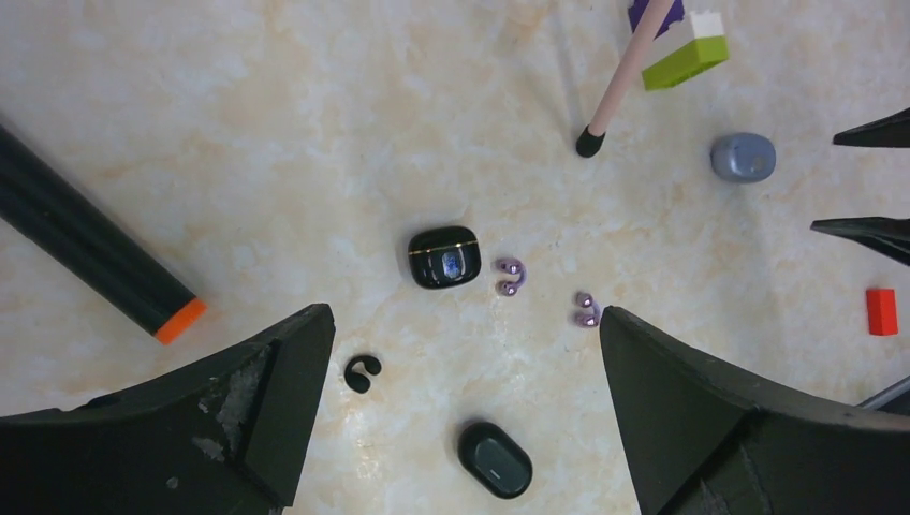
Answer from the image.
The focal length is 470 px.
Q: fingertips—the black charging case at (x=494, y=458) distance?
A: Close to 23.2 centimeters.
Q: After a 9 centimeters push forward along its pointing axis, is the end effector still shy of the black earbud at (x=358, y=381)? (yes/no)
A: no
Q: fingertips—the purple earbud at (x=510, y=265) distance?
A: Estimated at 22.0 centimeters.
Q: How far should the hand move laterally to line up with the black earbud at (x=358, y=381)?
A: Around 7.3 centimeters left.
